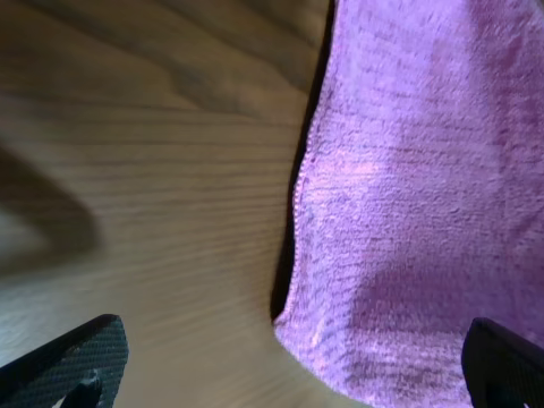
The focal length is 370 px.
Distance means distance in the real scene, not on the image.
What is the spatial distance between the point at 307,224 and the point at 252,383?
0.312 ft

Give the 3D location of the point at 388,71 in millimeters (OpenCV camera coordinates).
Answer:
(55, -62, 171)

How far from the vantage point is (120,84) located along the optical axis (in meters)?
0.101

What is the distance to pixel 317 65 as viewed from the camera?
15.1 centimetres

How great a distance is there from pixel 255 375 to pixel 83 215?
136 mm

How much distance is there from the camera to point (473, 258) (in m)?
0.213

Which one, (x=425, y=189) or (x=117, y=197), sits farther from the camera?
(x=425, y=189)

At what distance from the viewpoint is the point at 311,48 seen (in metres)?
0.145

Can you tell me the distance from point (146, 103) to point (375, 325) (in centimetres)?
16.5

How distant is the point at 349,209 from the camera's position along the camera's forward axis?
0.622ft

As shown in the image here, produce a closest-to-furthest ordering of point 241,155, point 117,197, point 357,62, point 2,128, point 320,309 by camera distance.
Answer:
1. point 2,128
2. point 117,197
3. point 241,155
4. point 357,62
5. point 320,309

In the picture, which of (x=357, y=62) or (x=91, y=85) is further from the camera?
(x=357, y=62)

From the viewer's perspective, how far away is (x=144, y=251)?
0.124 metres

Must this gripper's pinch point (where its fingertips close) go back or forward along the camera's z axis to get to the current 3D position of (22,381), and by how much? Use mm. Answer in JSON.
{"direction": "back", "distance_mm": 32}

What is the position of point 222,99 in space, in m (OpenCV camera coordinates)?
(-0.016, -0.035, 0.125)

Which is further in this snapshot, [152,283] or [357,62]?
[357,62]

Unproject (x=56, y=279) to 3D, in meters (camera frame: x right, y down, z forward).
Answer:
(-0.061, 0.021, 0.107)

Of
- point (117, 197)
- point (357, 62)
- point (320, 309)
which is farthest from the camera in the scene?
point (320, 309)

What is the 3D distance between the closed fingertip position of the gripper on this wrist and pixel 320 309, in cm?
10.4

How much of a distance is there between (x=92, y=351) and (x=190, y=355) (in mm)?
80

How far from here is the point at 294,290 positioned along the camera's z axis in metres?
0.181

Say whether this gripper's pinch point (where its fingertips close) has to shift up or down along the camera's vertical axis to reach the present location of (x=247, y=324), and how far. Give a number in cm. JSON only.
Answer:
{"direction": "down", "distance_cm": 2.4}

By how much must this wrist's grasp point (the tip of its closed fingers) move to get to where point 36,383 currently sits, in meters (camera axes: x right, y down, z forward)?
(-0.045, -0.002, -0.029)

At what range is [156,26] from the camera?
10.2cm

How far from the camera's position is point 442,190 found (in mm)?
213

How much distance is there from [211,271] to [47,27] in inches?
3.77

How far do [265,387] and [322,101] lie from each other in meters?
0.160
